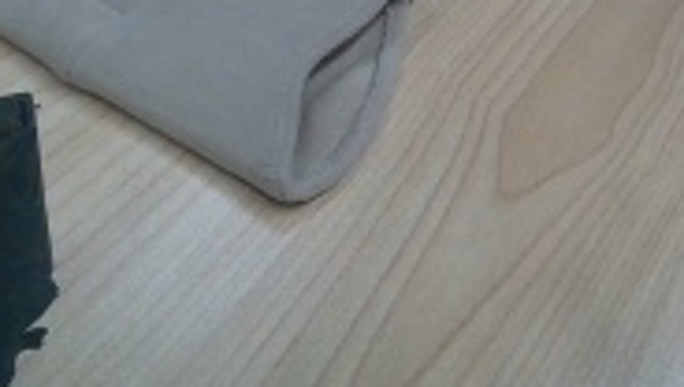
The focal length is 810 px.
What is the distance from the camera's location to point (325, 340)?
0.470 feet

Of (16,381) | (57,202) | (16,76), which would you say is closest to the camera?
(16,381)

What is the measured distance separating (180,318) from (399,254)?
0.042 m

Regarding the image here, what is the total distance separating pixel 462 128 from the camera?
180 millimetres

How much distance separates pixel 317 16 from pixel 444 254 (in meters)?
0.071

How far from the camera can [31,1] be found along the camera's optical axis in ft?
0.631

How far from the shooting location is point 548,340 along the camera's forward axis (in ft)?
0.484

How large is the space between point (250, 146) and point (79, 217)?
0.118 ft

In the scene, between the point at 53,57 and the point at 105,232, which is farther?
the point at 53,57

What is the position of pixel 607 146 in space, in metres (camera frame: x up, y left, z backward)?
(0.011, -0.060, -0.181)

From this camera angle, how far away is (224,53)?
18.4 centimetres

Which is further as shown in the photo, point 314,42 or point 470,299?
point 314,42

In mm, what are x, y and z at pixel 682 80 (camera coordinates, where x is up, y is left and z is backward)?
(28, -85, -198)

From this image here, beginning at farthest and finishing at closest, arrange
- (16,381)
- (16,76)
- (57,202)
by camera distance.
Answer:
(16,76) > (57,202) > (16,381)

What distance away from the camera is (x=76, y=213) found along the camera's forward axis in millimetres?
155

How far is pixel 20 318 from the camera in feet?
0.272

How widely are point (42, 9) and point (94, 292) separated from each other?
0.081 metres

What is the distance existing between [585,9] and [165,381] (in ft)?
0.479

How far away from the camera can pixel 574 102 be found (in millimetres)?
189

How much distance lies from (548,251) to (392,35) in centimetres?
6.8

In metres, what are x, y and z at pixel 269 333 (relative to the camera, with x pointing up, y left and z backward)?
(-0.024, 0.013, -0.143)

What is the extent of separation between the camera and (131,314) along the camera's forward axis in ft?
0.469

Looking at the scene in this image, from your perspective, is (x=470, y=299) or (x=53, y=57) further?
(x=53, y=57)
